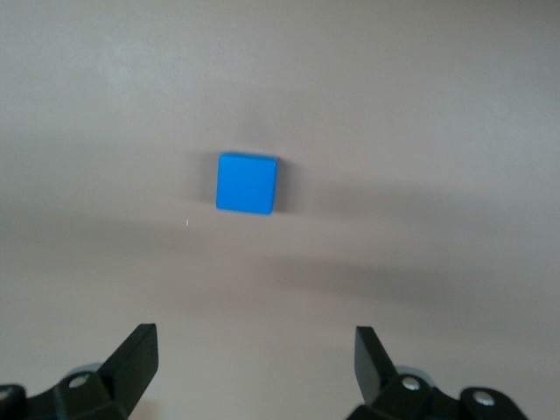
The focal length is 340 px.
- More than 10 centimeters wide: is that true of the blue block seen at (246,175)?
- No.
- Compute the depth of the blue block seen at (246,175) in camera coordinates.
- 0.295 meters.
